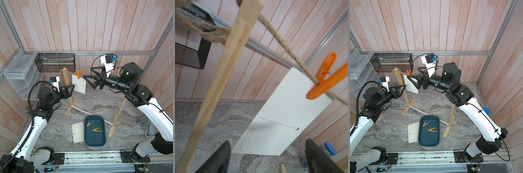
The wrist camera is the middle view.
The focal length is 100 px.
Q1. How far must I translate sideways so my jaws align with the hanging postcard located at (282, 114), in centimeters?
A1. 1.8 cm to the right

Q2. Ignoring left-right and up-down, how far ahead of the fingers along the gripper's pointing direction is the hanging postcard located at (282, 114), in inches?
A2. 1.5 in

